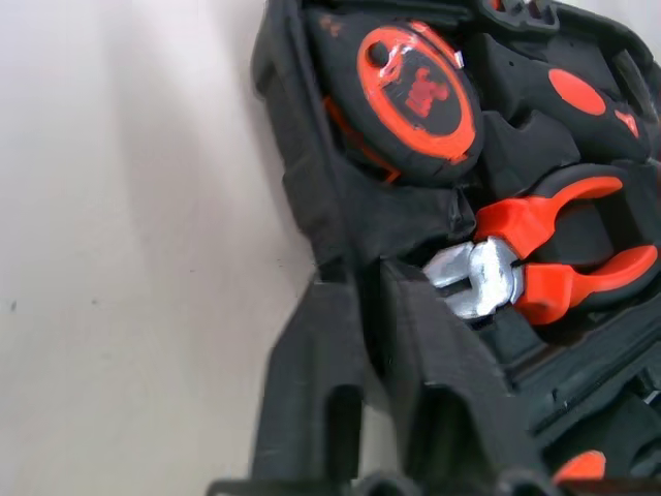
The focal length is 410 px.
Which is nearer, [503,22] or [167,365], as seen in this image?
[167,365]

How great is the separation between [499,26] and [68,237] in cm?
16.0

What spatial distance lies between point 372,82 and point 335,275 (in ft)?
0.172

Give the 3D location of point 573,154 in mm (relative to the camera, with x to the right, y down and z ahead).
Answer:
(87, -34, 145)

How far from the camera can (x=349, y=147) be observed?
0.107m

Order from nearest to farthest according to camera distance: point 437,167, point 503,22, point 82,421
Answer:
point 82,421, point 437,167, point 503,22

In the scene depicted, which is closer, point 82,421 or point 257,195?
point 82,421

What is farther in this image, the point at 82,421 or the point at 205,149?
the point at 205,149

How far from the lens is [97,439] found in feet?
0.298

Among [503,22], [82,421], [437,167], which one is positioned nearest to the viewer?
[82,421]

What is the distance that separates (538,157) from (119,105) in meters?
0.131

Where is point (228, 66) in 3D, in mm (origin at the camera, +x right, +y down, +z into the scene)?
(-33, -59, 131)

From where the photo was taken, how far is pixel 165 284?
10.5 centimetres

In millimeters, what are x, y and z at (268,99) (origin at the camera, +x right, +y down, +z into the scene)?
(-17, -42, 113)

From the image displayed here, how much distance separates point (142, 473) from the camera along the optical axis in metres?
0.093

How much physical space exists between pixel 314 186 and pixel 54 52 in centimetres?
8.1

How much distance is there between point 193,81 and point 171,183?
35 mm

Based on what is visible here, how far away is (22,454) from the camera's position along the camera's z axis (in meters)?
0.085

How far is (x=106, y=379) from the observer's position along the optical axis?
0.310 ft

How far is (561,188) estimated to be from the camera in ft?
0.428

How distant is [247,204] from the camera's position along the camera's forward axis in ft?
0.397

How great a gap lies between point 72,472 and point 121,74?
10.3 cm

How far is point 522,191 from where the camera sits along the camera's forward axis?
0.418 ft
